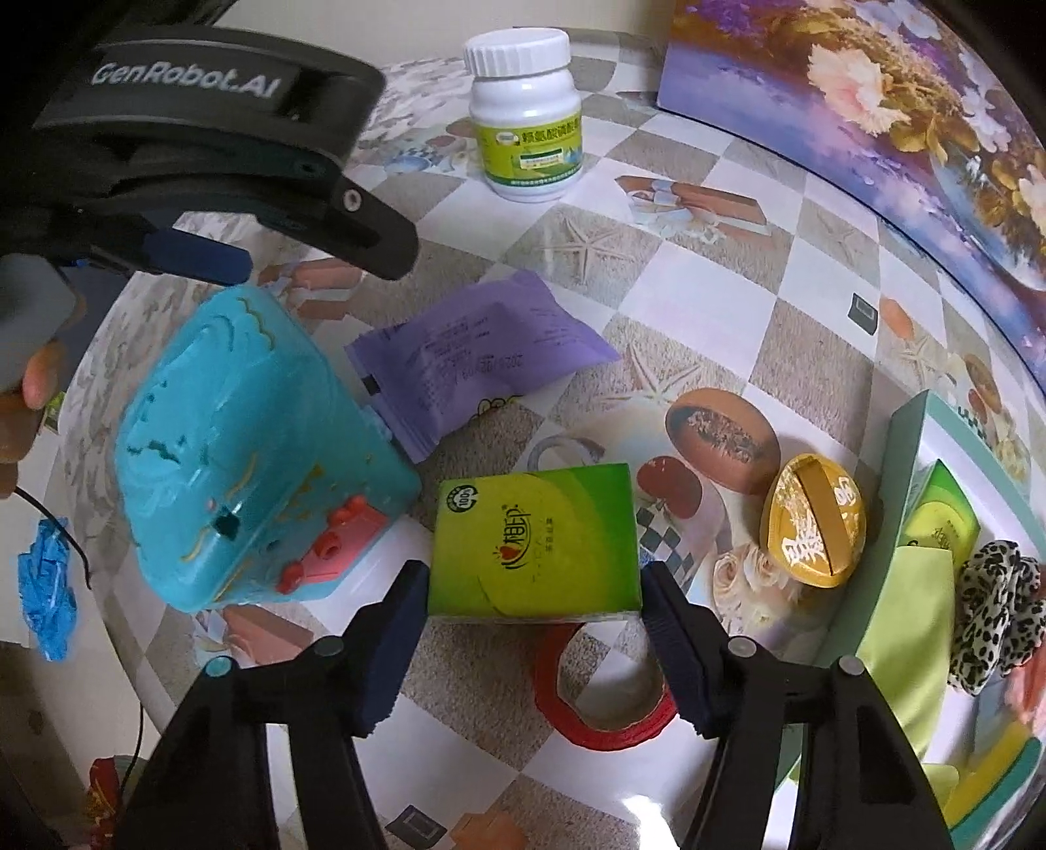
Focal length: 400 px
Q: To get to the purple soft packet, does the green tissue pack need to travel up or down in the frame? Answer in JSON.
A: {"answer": "up"}
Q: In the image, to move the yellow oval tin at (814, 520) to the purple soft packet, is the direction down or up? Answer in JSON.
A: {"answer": "up"}
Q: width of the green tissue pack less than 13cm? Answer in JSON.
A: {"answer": true}
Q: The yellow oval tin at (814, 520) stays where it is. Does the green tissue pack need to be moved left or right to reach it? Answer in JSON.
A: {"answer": "right"}
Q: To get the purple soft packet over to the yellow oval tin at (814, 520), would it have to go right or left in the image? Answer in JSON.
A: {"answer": "right"}
